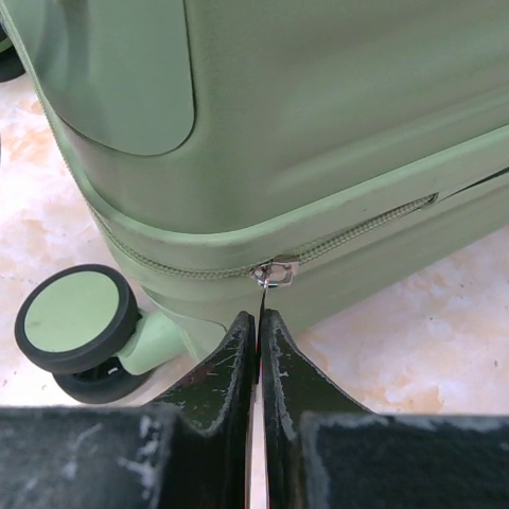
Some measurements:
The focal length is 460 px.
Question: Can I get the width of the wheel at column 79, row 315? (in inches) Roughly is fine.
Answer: The wheel at column 79, row 315: about 2in.

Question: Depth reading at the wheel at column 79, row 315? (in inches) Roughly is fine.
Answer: Close to 8in.

